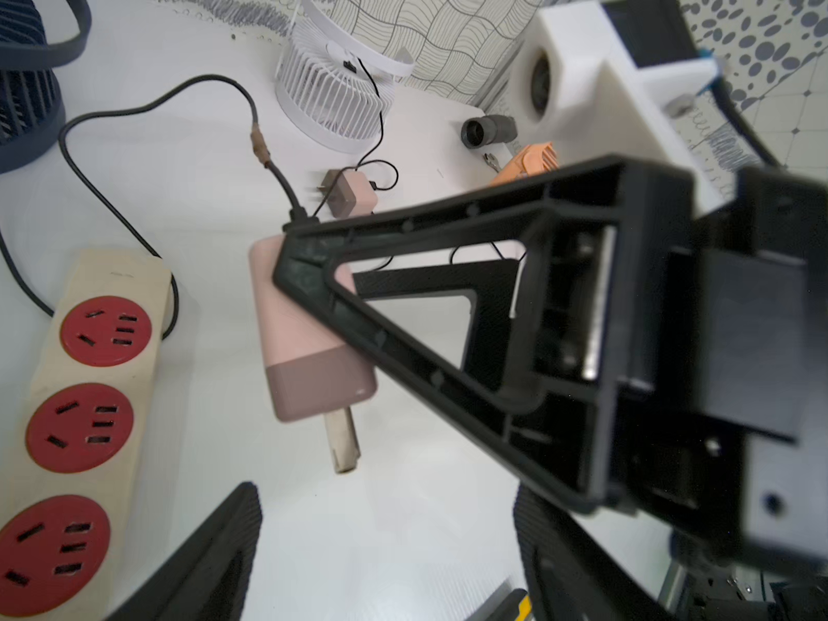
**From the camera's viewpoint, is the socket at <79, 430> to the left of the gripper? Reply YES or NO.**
YES

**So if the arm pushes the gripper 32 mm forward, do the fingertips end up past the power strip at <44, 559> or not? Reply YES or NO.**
YES

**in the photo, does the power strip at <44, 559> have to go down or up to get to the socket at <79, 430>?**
up

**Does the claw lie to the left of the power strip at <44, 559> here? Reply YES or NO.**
NO

